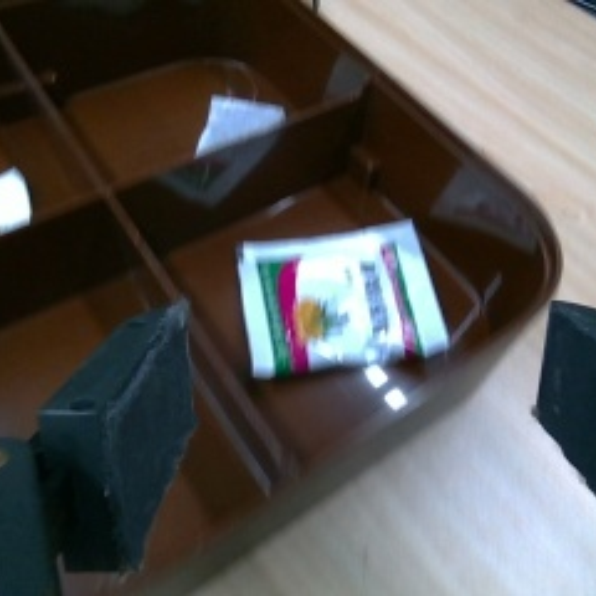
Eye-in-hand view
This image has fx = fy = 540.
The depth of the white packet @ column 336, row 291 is 0.23 meters.
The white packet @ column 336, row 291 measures 0.08 meters across.
